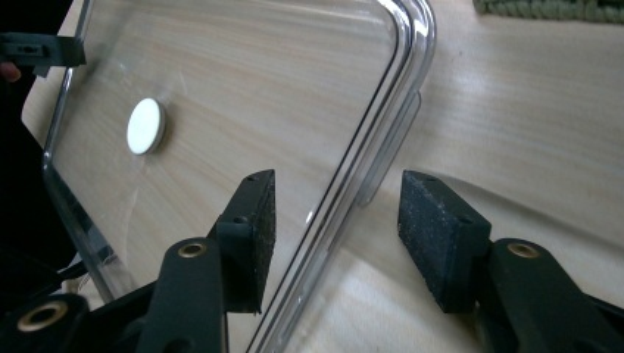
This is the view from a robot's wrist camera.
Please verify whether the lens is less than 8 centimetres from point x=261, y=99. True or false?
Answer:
false
